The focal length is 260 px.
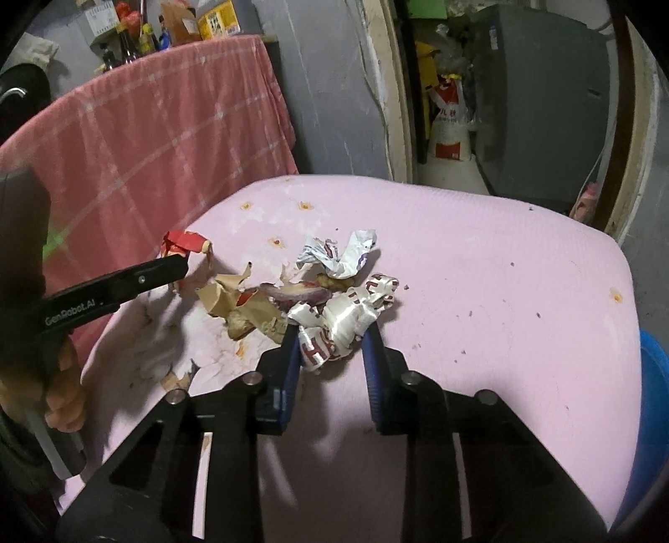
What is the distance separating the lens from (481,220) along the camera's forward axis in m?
0.169

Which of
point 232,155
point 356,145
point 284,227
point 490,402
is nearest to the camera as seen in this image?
point 490,402

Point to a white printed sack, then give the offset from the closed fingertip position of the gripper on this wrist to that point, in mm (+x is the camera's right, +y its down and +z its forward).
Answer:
(450,125), offset (640, -789, 993)

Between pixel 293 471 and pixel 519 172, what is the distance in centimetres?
104.7

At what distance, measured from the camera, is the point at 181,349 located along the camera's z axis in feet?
0.472

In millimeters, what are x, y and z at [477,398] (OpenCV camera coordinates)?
(47, 43, 65)

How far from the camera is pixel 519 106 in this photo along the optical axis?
1.784ft

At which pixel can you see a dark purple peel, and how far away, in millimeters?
[299, 294], 138 millimeters

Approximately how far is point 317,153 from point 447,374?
0.612 meters

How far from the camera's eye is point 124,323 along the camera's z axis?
17.6cm

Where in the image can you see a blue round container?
(652,396)

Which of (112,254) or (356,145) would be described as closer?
(112,254)

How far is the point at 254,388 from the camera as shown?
0.237 feet

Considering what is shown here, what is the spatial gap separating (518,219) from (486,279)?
0.074 metres

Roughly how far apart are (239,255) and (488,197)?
0.726 feet

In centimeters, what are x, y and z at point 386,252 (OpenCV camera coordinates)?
(3.8, -0.9, 17.2)

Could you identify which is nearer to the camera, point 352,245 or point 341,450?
point 341,450

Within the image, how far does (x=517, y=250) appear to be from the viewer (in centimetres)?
13.8

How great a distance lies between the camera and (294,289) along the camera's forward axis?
14.1 centimetres

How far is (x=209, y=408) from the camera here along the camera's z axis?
0.218ft
